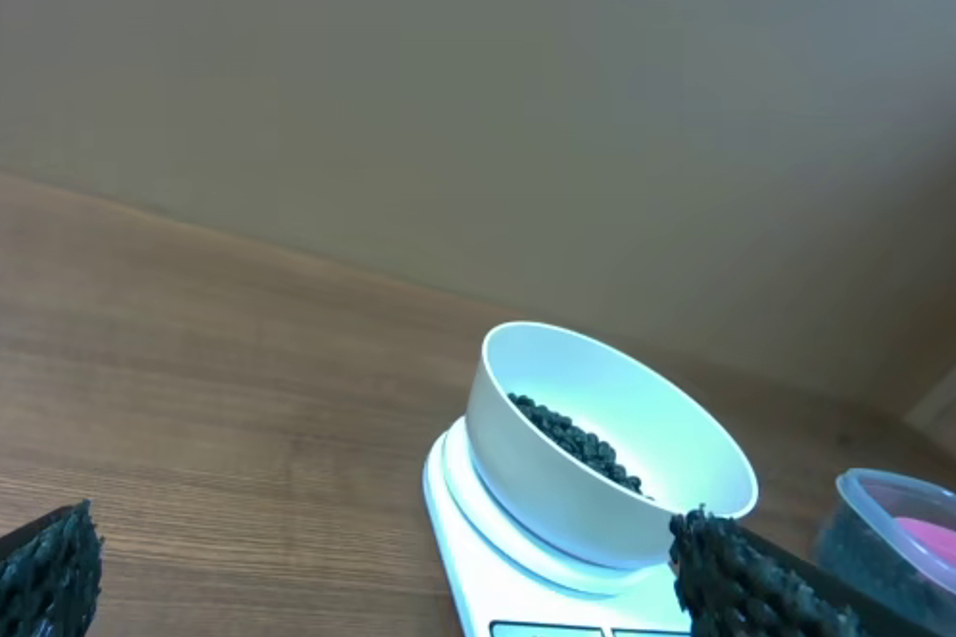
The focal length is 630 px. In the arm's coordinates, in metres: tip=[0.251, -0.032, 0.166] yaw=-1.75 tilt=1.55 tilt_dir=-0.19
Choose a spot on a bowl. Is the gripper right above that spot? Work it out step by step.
Bowl: at (594, 505)
Going straight down, the gripper lands: below the image
Gap right in the image ≈ 0.132 m
Gap up in the image ≈ 0.149 m
Image right, in the arm's axes = (cos(yaw), sin(yaw)) = (cos(-1.75), sin(-1.75)) = (-0.178, -0.984)
Image up, in the arm's axes = (-sin(yaw), cos(yaw)) = (0.984, -0.178)
Move = gap right × image right + gap up × image up = 0.132 × (-0.178, -0.984) + 0.149 × (0.984, -0.178) = (0.123, -0.156) m
Target = tip + move = (0.251, -0.032) + (0.123, -0.156) = (0.374, -0.188) m
Length of the move = √(0.123² + (-0.156)²) = 0.199 m
Lined up (within 0.02 m)? 0.199 ≥ 0.02, so no
